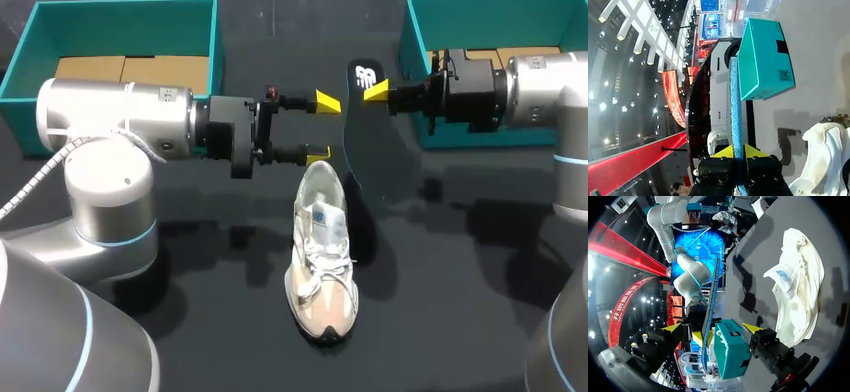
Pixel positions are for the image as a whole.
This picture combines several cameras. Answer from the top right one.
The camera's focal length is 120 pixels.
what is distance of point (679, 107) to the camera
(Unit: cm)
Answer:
665.3 cm
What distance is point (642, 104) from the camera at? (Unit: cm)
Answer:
531.1 cm
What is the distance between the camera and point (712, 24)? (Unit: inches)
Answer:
256.1 in
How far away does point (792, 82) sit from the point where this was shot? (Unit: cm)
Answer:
36.6 cm
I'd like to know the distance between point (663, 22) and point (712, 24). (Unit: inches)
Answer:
120.3 in
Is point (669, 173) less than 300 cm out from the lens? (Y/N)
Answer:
N
